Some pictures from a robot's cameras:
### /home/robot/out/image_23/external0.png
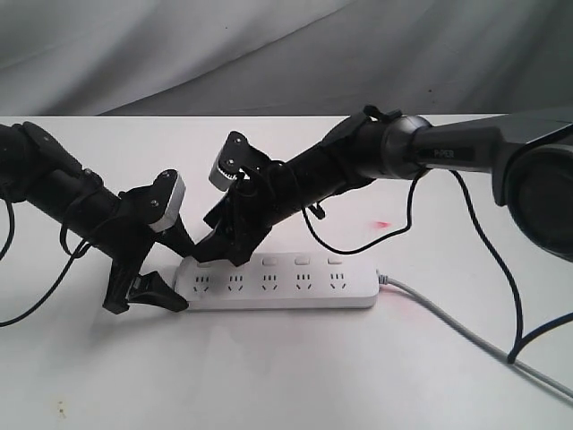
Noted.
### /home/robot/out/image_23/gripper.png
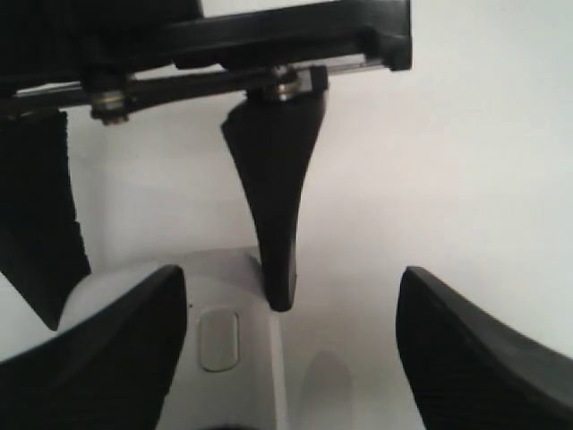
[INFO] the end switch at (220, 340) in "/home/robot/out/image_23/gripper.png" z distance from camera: 137 millimetres
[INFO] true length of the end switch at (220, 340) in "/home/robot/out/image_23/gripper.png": 19 millimetres
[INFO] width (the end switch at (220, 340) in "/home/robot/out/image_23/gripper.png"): 13 millimetres
